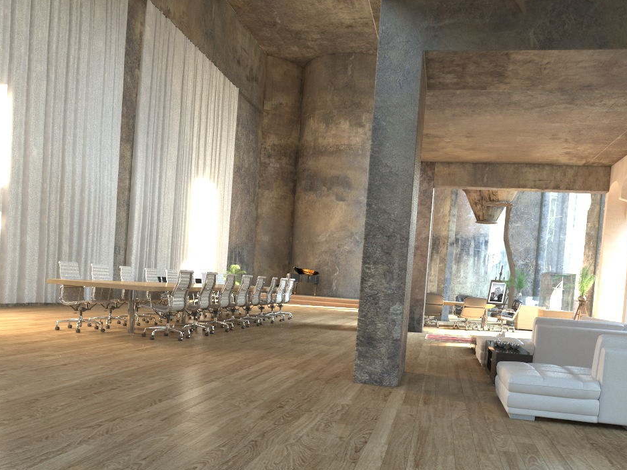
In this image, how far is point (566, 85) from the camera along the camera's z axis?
6.50m

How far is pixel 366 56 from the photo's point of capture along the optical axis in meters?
28.1

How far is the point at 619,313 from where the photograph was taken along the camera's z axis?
40.5 feet

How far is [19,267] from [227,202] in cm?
1216

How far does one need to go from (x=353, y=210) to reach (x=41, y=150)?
16.3 metres

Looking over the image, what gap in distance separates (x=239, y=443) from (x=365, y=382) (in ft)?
8.48

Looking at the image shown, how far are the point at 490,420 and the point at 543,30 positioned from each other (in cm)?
362

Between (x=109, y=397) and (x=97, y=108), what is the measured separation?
12455 millimetres

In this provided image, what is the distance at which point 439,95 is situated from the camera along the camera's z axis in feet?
29.4

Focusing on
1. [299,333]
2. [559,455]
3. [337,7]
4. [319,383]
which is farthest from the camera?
[337,7]

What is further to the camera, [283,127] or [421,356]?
[283,127]

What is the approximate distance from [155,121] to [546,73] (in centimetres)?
1397

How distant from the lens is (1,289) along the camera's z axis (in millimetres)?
11994

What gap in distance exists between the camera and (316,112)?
28.6 metres

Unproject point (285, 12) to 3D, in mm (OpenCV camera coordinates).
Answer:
(-1118, -8737, 24578)

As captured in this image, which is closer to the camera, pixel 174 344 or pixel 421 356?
pixel 174 344

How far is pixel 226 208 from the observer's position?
2419 cm

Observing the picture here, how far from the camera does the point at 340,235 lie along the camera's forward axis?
89.9 ft

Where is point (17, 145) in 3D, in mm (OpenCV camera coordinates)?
(-6118, -1834, 12502)

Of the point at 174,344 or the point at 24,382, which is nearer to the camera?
the point at 24,382

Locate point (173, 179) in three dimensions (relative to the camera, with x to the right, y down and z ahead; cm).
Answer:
(-454, -177, 1948)

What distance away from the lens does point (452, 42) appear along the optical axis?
5.85m

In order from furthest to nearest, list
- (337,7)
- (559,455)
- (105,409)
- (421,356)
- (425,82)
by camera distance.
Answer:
(337,7) > (421,356) > (425,82) > (105,409) > (559,455)
